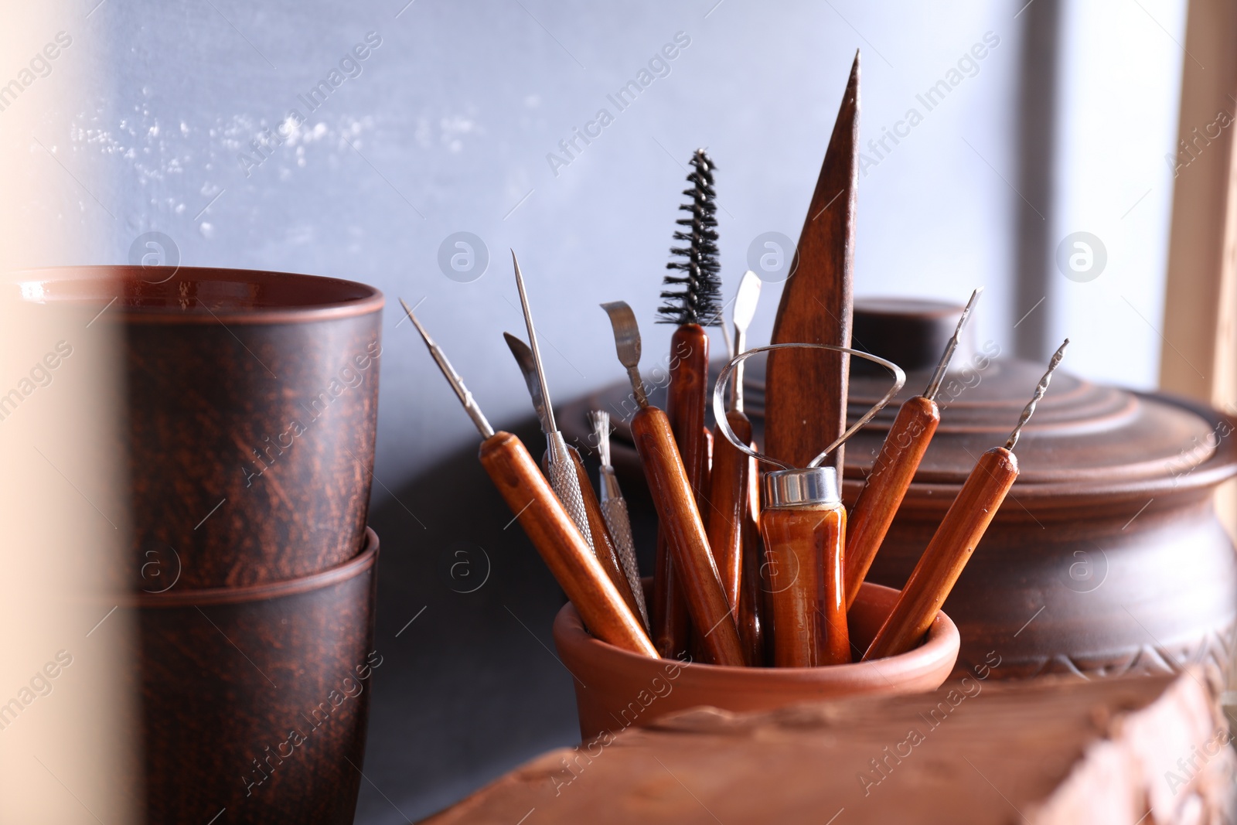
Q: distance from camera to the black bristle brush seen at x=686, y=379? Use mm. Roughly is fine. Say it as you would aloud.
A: Three hundred eighty-nine millimetres.
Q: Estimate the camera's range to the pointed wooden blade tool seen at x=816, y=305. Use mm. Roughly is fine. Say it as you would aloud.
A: Three hundred eighty-one millimetres.
